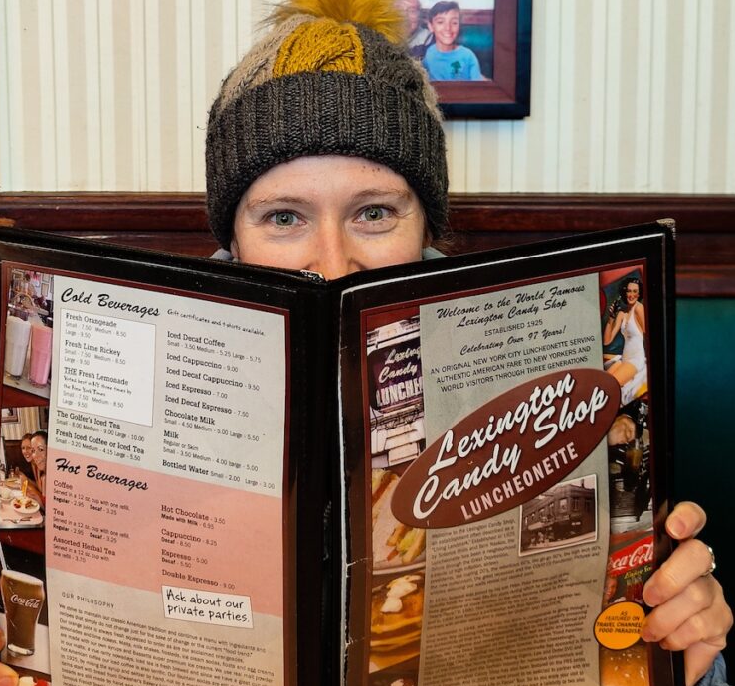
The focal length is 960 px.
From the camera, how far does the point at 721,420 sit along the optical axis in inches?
51.3

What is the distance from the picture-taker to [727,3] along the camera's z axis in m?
1.38

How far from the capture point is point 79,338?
674 mm

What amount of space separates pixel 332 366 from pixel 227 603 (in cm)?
19

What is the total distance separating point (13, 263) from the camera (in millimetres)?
679

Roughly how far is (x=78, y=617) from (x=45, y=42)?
3.10 feet

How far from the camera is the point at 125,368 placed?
2.20ft

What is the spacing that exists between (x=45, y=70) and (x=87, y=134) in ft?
0.34

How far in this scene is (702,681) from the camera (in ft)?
2.70

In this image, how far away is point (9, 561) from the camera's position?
69 cm

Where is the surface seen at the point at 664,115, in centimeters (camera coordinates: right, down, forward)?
(43, -33, 139)

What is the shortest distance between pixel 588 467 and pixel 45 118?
999 millimetres

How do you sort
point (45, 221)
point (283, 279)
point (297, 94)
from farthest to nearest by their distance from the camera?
point (45, 221), point (297, 94), point (283, 279)

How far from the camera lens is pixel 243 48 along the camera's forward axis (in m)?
1.38

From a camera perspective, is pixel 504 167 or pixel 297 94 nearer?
pixel 297 94

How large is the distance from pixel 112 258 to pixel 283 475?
0.19m

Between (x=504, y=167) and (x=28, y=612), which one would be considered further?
(x=504, y=167)

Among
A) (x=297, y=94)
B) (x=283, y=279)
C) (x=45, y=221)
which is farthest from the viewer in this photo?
(x=45, y=221)

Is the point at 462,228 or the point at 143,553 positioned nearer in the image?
the point at 143,553

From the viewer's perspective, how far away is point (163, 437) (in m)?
0.67

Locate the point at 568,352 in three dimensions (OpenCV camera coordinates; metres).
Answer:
(0.14, 0.01, 0.68)

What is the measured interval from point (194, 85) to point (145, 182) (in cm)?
15

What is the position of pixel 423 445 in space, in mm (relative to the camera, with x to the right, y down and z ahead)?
(40, 74, 681)
